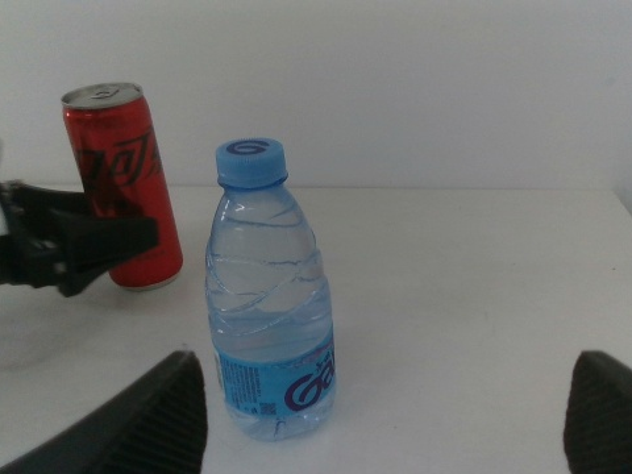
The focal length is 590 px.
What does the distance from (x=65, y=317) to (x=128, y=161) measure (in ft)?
0.416

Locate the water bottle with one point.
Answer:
[270,296]

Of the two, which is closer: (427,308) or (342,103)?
(427,308)

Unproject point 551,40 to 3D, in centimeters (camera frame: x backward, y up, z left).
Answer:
(-55.4, 18.6, -22.2)

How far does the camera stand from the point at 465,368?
15.01 inches

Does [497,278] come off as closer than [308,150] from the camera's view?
Yes

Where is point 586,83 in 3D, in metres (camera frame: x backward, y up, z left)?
(-0.569, 0.149, -0.263)

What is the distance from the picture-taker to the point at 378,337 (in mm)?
414

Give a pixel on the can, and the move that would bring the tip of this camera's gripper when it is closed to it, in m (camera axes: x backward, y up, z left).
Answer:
[125,186], offset (-0.319, 0.069, 0.150)

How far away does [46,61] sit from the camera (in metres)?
0.620

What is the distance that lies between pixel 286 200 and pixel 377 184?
0.372m

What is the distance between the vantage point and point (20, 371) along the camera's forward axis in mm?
398

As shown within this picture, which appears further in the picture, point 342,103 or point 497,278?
point 342,103

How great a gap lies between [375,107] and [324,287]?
0.331m

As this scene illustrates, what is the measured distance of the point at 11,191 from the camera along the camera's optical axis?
1.374 ft

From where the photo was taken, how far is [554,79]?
571 mm

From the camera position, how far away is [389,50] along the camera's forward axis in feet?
1.887

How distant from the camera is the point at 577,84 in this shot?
1.873ft

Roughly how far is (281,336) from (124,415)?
0.674ft
